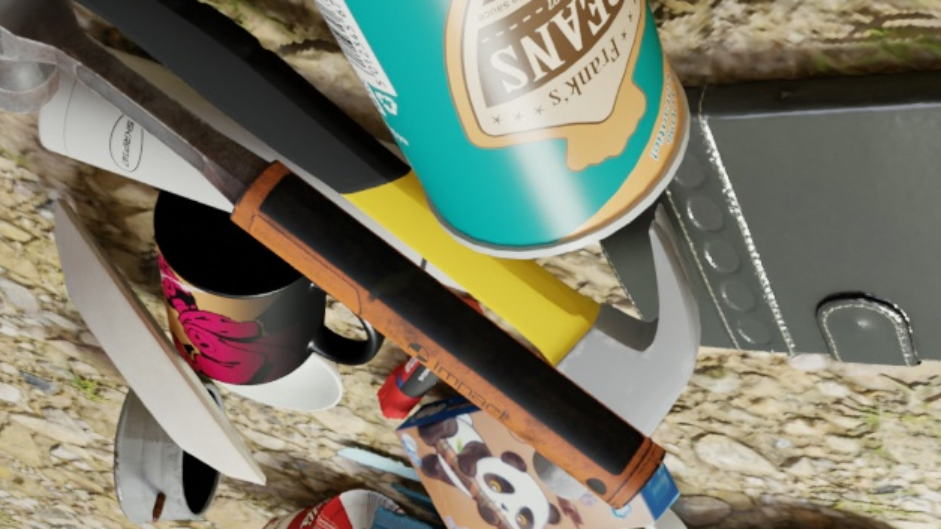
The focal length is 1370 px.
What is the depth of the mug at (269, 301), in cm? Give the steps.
Edges: (158, 194), (368, 362)
Physical size across the line of sight ≈ 13.2 cm
Size in pixels = √((368 - 158)² + (362 - 194)²) = 269 px
Distance = focal length · physical size / size in pixels = 1370 · 13.2 / 269 = 67.2 cm
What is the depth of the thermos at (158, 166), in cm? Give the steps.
Edges: (39, 141), (457, 281)
Physical size across the line of sight ≈ 19.6 cm
Size in pixels = √((457 - 39)² + (281 - 141)²) = 441 px
Distance = focal length · physical size / size in pixels = 1370 · 19.6 / 441 = 60.9 cm
